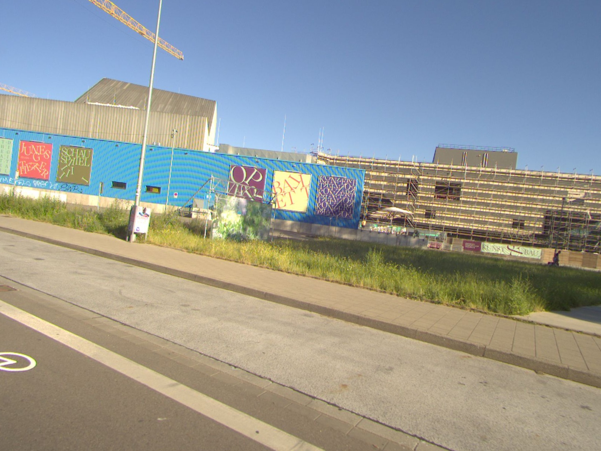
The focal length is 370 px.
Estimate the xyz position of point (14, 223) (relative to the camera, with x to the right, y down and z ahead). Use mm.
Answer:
(-11526, -47, 15491)

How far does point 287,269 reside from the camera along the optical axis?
10.5 meters

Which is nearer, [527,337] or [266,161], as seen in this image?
[527,337]

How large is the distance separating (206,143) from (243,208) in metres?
58.7

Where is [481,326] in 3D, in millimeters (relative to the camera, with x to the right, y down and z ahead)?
(3222, 1722, 6421)

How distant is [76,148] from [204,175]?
1646 centimetres

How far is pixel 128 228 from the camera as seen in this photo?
44.2 feet

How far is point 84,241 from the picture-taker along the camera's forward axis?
12.3 meters

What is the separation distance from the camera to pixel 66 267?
8520mm

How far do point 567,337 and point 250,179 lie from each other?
39868 mm

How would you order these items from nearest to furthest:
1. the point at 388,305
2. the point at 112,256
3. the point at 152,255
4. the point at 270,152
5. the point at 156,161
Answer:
the point at 388,305, the point at 112,256, the point at 152,255, the point at 156,161, the point at 270,152

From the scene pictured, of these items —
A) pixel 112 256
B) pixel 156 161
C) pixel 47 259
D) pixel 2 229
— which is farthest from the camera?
pixel 156 161

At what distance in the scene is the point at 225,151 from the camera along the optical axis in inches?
1942

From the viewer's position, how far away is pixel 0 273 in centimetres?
743

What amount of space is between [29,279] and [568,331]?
10.1 metres

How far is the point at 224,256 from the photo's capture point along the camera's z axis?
463 inches

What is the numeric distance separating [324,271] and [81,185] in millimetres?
46003

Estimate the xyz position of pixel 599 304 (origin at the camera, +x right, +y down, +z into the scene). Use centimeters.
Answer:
(905, 231, 1078)

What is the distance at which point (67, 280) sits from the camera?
7423mm

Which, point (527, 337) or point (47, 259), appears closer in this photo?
point (527, 337)

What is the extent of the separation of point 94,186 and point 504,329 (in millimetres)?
49844

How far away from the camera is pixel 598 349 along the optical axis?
5.68m

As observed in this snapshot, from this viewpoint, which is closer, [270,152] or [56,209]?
[56,209]
